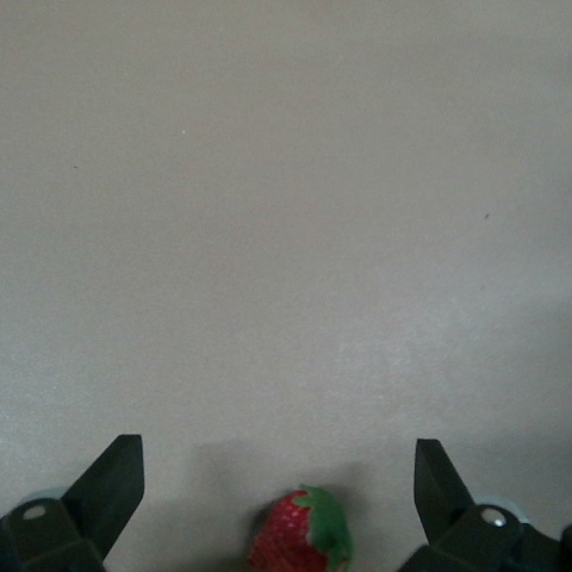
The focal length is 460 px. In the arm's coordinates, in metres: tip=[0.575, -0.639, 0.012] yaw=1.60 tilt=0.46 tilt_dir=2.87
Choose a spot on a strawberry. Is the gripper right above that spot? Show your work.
Strawberry: at (303, 536)
Where the gripper would land: (276, 465)
Error right in the image ~ 0.009 m
Error up in the image ~ -0.024 m
Image right, in the arm's axes = (cos(yaw), sin(yaw)) = (cos(1.60), sin(1.60)) = (-0.029, 1.000)
Image up, in the arm's axes = (-sin(yaw), cos(yaw)) = (-1.000, -0.029)
Move = error right * image right + error up * image up = 0.009 * (-0.029, 1.000) + (-0.024) * (-1.000, -0.029) = (0.024, 0.010) m
Target = tip + move = (0.575, -0.639) + (0.024, 0.010) = (0.599, -0.629) m
Length of the move = sqrt(0.024**2 + 0.010**2) = 0.026 m
Lined up (within 0.02 m)? 0.026 >= 0.02, so no
